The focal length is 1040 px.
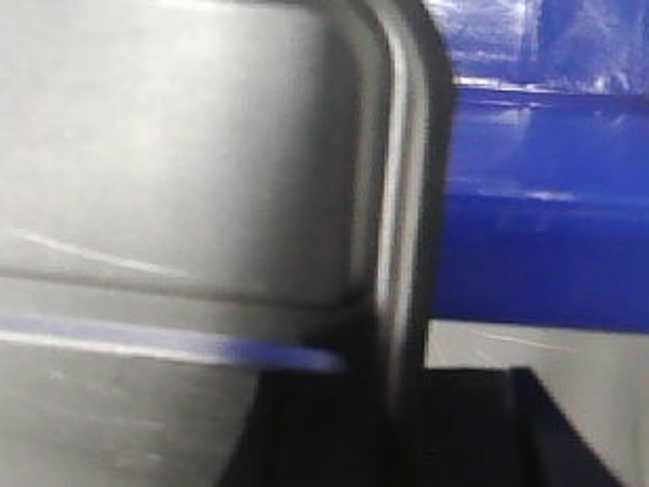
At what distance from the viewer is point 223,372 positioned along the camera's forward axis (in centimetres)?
11.7

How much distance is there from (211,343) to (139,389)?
0.036 ft

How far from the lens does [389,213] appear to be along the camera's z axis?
0.351 ft

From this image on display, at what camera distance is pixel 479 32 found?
27.6cm

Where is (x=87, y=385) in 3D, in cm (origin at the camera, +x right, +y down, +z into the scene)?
(-2.7, 1.6, 12.1)

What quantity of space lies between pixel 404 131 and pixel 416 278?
1.5cm

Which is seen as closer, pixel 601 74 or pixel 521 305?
pixel 521 305

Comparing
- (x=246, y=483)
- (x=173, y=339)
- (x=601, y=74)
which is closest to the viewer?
(x=246, y=483)

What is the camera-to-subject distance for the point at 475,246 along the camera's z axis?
0.131 meters

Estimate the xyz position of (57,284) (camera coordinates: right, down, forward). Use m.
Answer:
(-0.030, 0.004, 0.118)

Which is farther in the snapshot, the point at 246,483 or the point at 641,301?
the point at 641,301

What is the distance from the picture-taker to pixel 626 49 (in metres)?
0.275

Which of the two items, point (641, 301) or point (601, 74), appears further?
point (601, 74)

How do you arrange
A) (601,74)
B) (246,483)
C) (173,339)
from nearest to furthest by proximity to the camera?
(246,483) < (173,339) < (601,74)

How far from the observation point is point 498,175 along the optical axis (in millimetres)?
141

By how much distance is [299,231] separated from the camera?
11.0 cm

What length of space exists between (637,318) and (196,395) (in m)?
0.057

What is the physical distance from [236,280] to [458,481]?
0.034 metres

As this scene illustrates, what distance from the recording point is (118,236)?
11.5 centimetres

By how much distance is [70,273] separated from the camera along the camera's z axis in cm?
11.7

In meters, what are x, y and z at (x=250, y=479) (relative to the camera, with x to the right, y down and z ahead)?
(-0.006, 0.020, 0.091)
